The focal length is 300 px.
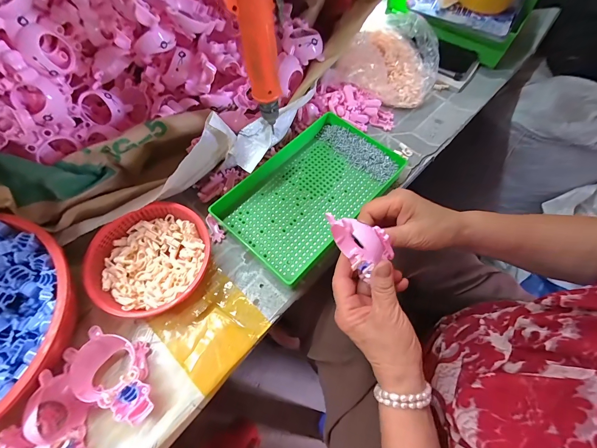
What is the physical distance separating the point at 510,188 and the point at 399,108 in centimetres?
44.1

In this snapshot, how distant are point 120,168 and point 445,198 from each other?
0.83 metres

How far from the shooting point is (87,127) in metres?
0.42

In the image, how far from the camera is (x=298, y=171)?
443mm

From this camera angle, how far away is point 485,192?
84.6cm

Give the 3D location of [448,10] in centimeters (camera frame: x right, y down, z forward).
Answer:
(25.4, -36.1, 50.3)

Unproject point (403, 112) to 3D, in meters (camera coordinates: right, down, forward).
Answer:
(0.178, -0.189, 0.505)

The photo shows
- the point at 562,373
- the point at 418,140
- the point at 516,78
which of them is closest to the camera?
the point at 562,373

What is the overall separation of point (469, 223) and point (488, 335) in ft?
0.42

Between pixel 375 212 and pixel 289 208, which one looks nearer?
pixel 375 212

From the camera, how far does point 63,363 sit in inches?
11.81

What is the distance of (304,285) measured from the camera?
37.3 cm

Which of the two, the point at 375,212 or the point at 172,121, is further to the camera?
the point at 172,121

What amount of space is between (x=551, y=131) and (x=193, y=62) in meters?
0.68

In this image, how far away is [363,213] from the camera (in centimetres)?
32.8

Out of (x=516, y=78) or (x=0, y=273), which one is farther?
(x=516, y=78)

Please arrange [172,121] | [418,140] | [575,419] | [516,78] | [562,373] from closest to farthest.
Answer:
[575,419] → [562,373] → [172,121] → [418,140] → [516,78]

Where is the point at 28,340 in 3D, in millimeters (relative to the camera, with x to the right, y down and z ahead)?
(-258, 111, 285)

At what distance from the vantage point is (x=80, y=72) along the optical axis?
0.42 m

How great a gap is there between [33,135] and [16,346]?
0.25 metres

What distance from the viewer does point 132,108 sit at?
17.84 inches

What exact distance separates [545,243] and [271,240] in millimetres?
324

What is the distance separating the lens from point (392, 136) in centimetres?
48.4
